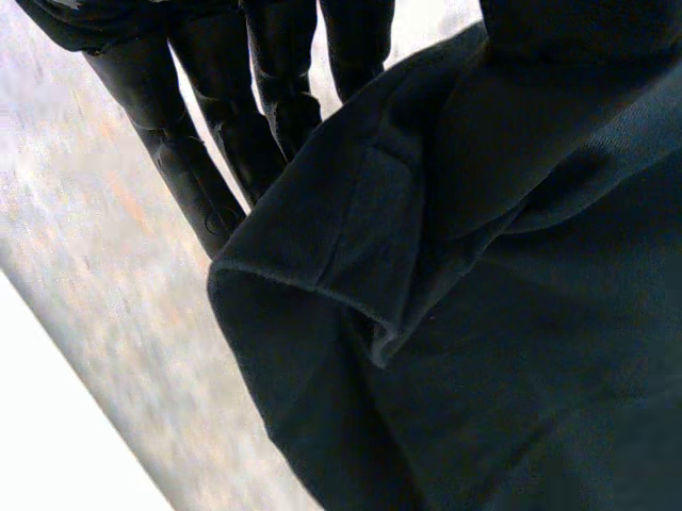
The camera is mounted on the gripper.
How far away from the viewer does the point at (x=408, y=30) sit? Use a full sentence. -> In camera coordinates, the point at (x=408, y=30) has a depth of 75.8 cm.
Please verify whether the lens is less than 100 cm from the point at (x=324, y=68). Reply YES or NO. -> YES
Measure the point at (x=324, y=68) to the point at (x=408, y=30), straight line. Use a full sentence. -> The segment joining the point at (x=324, y=68) and the point at (x=408, y=30) has a length of 17.9 cm.
